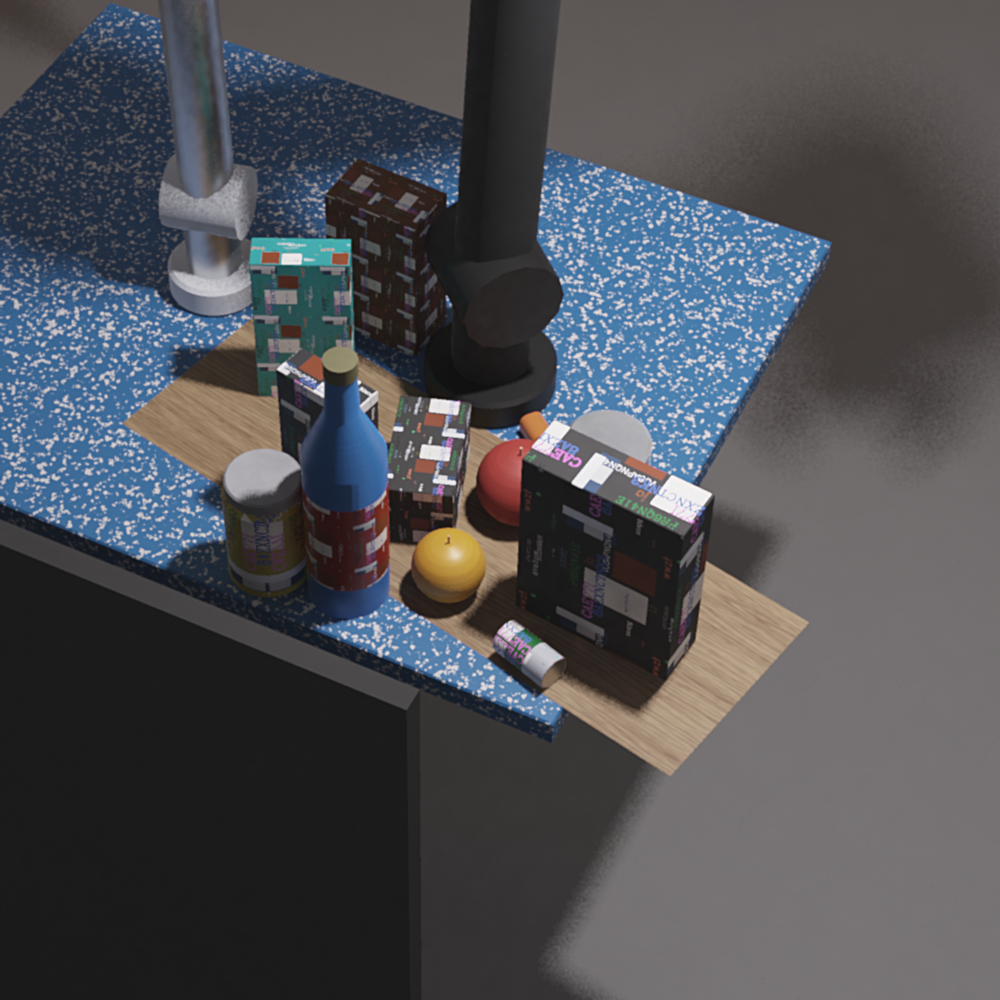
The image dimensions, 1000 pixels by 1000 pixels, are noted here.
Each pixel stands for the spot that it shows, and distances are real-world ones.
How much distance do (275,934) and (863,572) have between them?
1453mm

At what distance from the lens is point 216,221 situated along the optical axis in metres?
2.400

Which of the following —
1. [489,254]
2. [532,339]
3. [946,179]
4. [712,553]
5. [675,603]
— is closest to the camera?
[675,603]

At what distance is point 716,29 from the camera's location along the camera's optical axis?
4032 mm

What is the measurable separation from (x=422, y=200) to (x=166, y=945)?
74.6 centimetres

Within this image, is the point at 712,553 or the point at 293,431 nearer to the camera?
the point at 293,431

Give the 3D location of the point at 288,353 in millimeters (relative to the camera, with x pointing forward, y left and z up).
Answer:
(2372, 205, 142)

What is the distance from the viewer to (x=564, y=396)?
242.8 cm

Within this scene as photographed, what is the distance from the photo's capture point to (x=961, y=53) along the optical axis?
4.004 meters

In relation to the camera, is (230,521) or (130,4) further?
(130,4)

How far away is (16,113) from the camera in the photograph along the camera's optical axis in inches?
105.96

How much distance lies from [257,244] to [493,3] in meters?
0.376

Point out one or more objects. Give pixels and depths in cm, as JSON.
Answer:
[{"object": "battery", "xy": [529, 654], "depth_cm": 217.7}, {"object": "box", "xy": [299, 301], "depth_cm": 231.8}]

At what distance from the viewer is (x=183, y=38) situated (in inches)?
88.16

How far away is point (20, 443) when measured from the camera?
237.2 centimetres

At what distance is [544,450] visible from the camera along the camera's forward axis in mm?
2106

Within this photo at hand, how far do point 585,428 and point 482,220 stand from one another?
244 millimetres

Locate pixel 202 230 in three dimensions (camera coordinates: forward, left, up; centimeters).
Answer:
(241.8, 29.4, 26.7)
